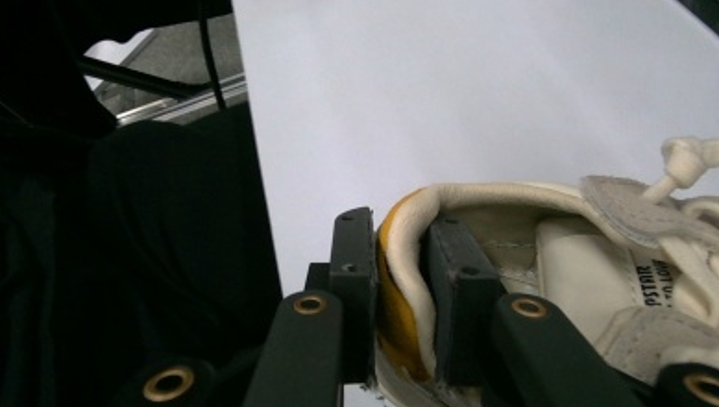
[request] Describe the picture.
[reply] A black gripper holds the heel of a cream-coloured sneaker with a yellow patch, over a white table with dark fabric to the left.
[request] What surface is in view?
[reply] A white tabletop
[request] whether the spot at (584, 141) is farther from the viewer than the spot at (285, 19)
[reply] No
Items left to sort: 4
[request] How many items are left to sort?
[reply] There are 4 items left to sort.
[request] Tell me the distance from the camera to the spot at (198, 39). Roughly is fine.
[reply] Roughly 140 centimeters
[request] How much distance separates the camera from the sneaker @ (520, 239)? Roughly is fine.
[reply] Roughly 13 centimeters
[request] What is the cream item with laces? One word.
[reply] Shoe
